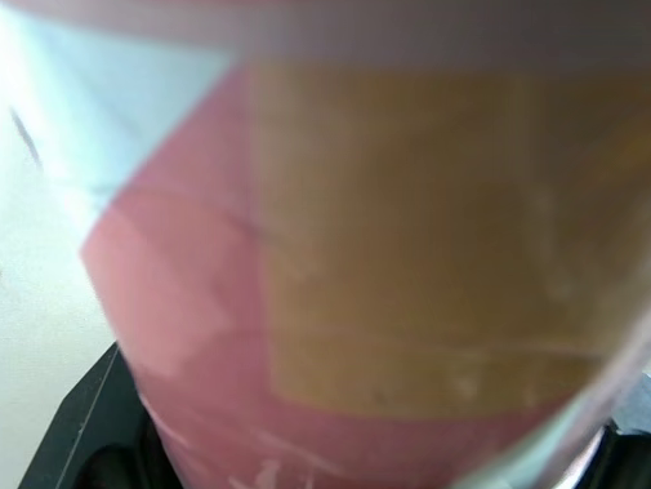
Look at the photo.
Estimate depth: the spot at pixel (17, 288). Give it in m.

0.131m

From the viewpoint of this shot, is the spot at pixel (606, 130) under 0.1m away?

Yep

Where along the depth axis is the spot at pixel (571, 484), counting from the camera? Give it in m.

0.063m

Along the viewing direction, how far away is the spot at pixel (508, 379)? Give it in m.

0.057m

